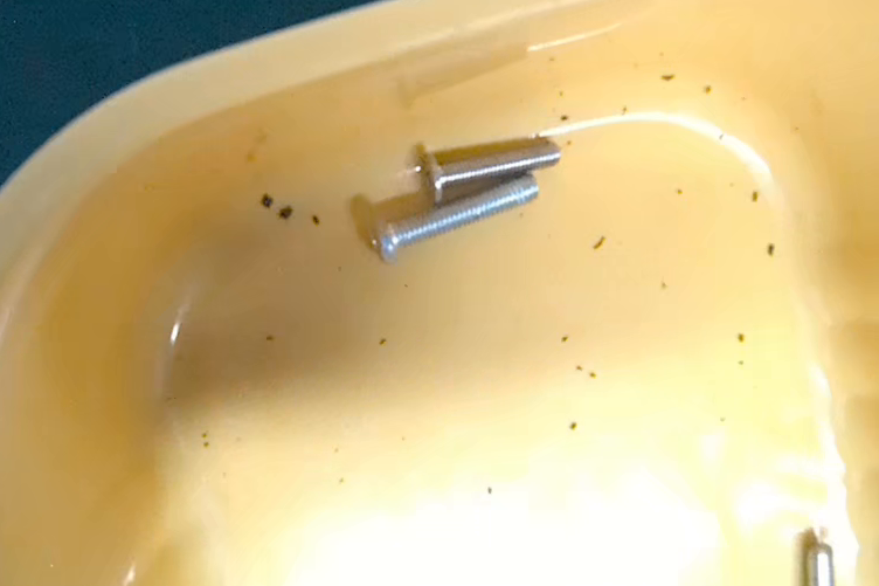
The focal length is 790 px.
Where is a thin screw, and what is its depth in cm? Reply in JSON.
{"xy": [395, 233], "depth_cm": 15.3}
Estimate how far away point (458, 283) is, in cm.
15.7
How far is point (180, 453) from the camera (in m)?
0.153
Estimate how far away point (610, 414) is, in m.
0.164
